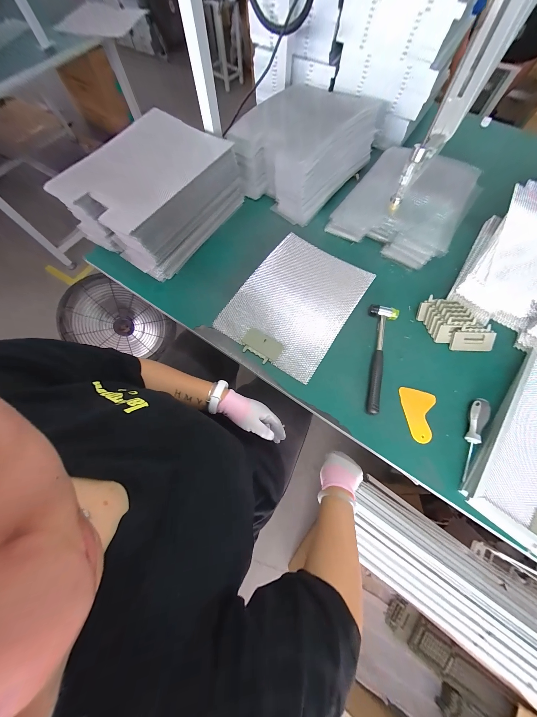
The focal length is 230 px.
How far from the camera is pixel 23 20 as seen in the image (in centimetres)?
92.0

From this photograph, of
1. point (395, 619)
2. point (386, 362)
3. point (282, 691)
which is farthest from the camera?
point (395, 619)

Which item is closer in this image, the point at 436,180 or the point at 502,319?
the point at 502,319

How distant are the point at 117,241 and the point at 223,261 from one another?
25.2 cm

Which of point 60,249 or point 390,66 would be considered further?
point 60,249

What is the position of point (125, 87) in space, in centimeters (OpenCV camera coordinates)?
(-79.9, -151.6, 126.8)

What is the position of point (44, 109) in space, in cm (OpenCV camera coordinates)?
(-165.4, -183.6, 167.2)

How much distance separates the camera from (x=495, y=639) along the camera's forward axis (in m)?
0.441

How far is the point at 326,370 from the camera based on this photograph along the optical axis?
19.01 inches

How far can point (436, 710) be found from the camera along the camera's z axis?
61.2 cm

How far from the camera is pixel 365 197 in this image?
1.913 ft

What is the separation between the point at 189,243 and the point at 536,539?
2.838ft

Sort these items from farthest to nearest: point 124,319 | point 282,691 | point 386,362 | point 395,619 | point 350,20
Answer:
point 124,319 > point 395,619 > point 350,20 > point 386,362 > point 282,691

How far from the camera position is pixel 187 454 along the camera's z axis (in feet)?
0.881

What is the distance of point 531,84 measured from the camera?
1.494 m

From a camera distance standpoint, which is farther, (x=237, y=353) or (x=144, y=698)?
(x=237, y=353)

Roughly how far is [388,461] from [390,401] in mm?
113

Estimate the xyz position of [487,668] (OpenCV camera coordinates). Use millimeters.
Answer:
(573, 812, 594)

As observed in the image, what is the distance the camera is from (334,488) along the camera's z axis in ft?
1.529

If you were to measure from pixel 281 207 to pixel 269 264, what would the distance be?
20.2 centimetres

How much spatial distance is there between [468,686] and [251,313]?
1102mm

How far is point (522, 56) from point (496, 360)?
2.206 m

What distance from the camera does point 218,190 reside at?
1.849ft
